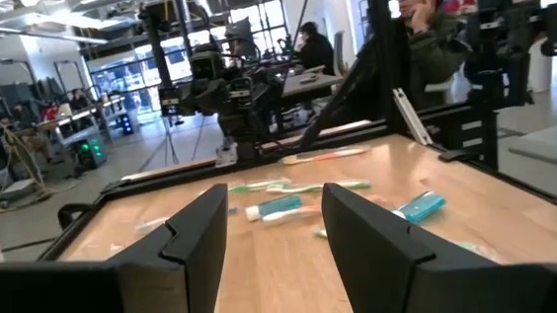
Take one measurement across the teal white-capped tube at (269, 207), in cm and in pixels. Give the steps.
Physical span ≈ 9.5 cm
Opposite edges: (246, 215), (300, 199)
Span in the image = √((300 - 246)² + (215 - 199)²) = 56 px
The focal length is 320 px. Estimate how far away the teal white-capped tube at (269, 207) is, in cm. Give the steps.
Distance from the camera = focal length · physical span / span in the image = 320 · 9.5 / 56 = 54.3 cm
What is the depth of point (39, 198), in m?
3.86
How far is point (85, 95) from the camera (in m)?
5.02
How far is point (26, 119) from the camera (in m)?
4.32
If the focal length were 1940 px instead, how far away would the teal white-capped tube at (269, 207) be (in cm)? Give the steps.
Distance from the camera = focal length · physical span / span in the image = 1940 · 9.5 / 56 = 329.1 cm
